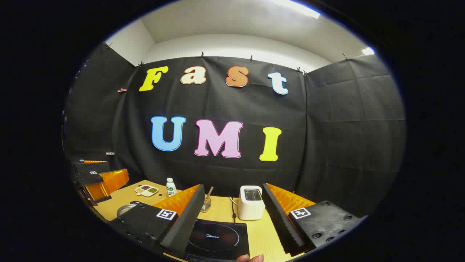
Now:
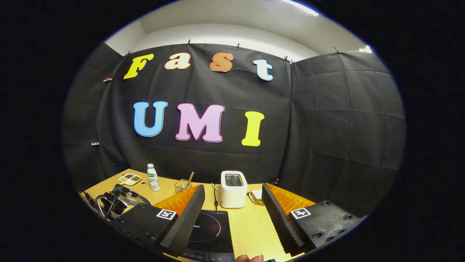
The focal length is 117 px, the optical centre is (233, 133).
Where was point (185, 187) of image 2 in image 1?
[204, 200]
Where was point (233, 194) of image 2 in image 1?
[251, 207]
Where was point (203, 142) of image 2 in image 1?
[222, 157]
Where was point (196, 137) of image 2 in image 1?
[215, 153]
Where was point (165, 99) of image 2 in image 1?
[183, 114]
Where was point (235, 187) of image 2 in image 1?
[254, 201]
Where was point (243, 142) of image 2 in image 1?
[261, 158]
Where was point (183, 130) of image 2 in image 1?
[202, 146]
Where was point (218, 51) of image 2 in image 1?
[232, 65]
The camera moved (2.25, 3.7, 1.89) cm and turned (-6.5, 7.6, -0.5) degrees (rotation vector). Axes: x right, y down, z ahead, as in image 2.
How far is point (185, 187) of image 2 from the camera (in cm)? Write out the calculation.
Match in image 1: (204, 200)
Lens distortion: too large to triangulate
Estimated depth: about 53.3 cm
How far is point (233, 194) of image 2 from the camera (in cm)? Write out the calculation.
Match in image 1: (251, 207)
Lens distortion: too large to triangulate
Estimated depth: about 46.2 cm
